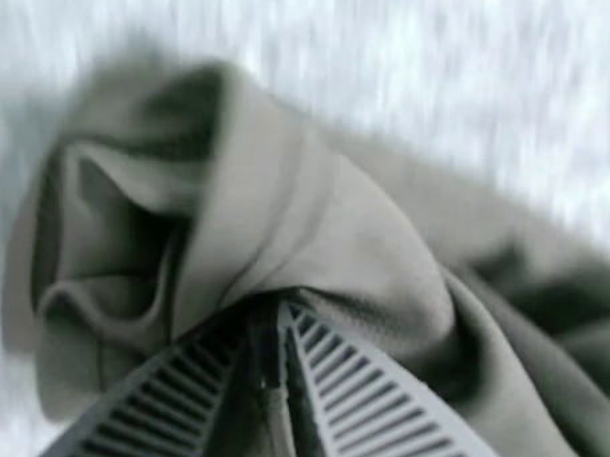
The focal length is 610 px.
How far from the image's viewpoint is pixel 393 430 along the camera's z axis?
0.289ft

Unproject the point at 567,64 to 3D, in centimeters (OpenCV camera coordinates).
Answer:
(5.1, -3.2, 11.8)

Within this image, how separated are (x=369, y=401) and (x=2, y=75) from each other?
0.089 m

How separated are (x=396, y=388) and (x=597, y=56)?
75 millimetres

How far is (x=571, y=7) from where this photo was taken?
0.380 ft

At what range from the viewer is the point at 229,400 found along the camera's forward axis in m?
0.104

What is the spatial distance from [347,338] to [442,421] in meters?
0.023

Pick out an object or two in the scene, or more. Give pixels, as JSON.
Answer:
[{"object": "olive shirt", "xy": [273, 219]}]

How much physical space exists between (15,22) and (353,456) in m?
0.095

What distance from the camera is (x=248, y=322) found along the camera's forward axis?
116 mm

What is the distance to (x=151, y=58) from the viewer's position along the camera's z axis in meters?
0.113

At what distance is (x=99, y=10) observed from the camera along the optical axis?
4.36 inches

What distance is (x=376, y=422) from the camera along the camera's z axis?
0.089m

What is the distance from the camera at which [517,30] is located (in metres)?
0.116

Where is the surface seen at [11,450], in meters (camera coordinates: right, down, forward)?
(-0.062, 0.047, 0.128)
